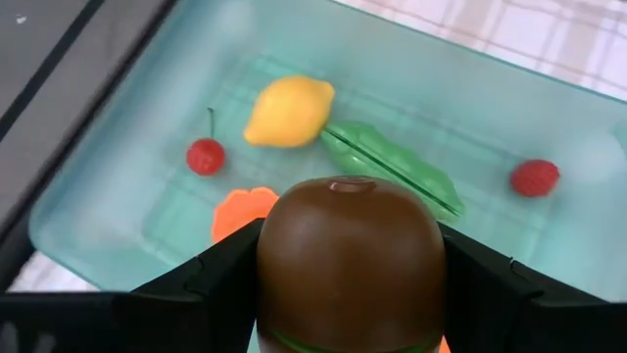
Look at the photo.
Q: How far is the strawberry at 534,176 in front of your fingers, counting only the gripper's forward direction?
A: 7.7 centimetres.
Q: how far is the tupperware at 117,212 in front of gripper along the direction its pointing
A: 10.4 centimetres.
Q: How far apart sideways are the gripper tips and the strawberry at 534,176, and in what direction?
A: 11.7 centimetres to the right.
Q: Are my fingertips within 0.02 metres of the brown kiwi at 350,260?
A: No.
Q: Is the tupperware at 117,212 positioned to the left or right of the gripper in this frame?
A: Left.
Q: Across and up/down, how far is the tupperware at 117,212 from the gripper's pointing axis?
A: 15.1 centimetres to the left, 4.2 centimetres down.
